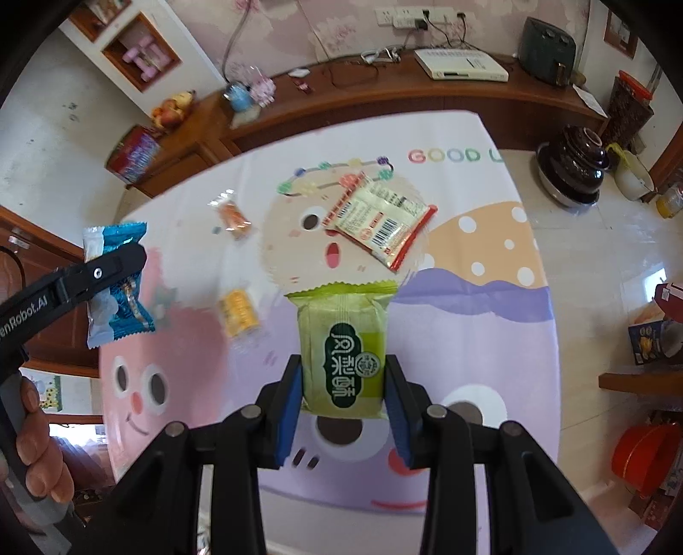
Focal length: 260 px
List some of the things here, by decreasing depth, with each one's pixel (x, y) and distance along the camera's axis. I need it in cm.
1. orange wrapped candy: [234, 221]; 26.1 cm
2. orange wrapped candy: [240, 316]; 23.1 cm
3. red and white snack packet: [384, 222]; 21.9 cm

